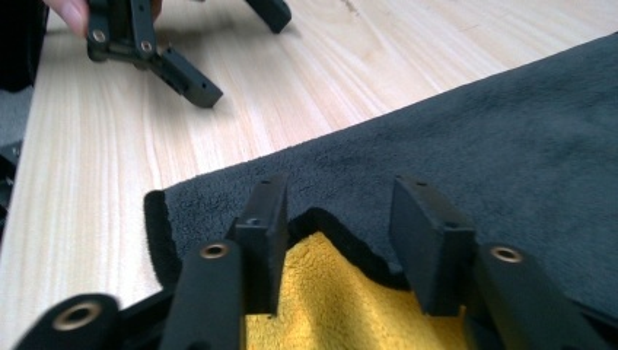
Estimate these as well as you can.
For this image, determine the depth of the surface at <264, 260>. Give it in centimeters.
Approx. 7.1 centimeters
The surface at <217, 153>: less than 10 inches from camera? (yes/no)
Yes
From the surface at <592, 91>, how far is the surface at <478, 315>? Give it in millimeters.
Approx. 184 millimeters
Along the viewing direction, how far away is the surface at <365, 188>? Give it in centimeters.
Approx. 15.5 centimeters
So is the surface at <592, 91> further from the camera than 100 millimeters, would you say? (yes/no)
Yes
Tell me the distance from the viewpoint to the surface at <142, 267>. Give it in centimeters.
Approx. 15.0 centimeters
